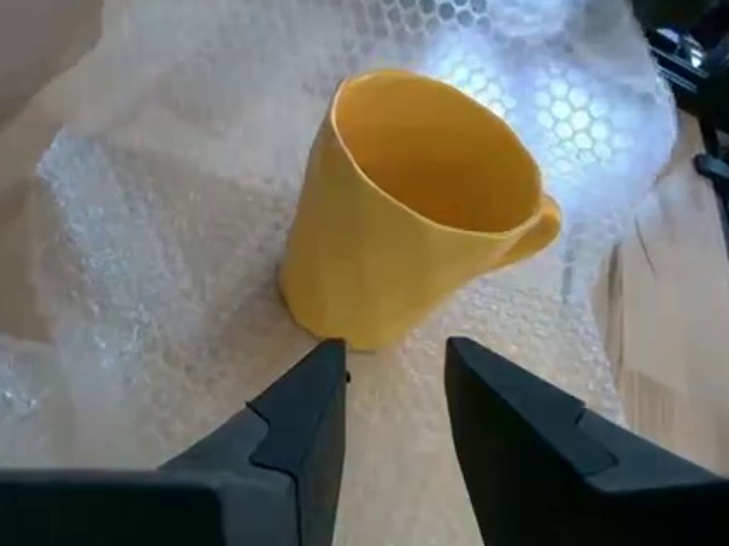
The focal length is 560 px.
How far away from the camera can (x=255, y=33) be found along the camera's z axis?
1.287 ft

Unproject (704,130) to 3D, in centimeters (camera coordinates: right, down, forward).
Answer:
(35.2, -14.9, 59.9)

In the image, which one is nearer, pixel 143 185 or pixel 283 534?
pixel 283 534

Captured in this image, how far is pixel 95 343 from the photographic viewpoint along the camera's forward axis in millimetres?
213

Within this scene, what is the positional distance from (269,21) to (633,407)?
13.85 inches

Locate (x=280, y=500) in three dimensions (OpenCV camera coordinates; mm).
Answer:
(-9, 25, 60)

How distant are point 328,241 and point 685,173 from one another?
17.12 inches

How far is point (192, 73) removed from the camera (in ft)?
1.110

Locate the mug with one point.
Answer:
(421,205)

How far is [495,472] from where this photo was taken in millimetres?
79

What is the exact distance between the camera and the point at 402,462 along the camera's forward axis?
0.774ft

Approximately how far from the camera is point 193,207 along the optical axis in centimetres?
27.5

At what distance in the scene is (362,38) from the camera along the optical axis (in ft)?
1.456

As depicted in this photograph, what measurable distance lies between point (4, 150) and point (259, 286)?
0.136m

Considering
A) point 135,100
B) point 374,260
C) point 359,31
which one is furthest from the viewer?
point 359,31

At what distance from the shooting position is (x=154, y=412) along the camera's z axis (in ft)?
0.679

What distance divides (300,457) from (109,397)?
0.164 m

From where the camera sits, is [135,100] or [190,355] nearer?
[190,355]
